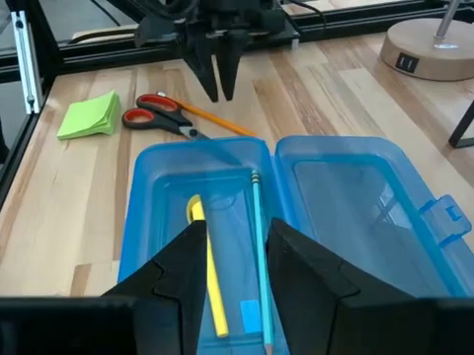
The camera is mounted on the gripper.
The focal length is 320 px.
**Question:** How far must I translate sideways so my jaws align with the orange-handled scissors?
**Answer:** Approximately 0.077 m left.

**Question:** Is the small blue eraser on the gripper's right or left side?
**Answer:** From what I can see, right.

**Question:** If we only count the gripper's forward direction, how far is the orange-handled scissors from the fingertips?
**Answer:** That'd be 0.343 m.

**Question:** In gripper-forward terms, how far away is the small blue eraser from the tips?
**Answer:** About 0.103 m along the axis.

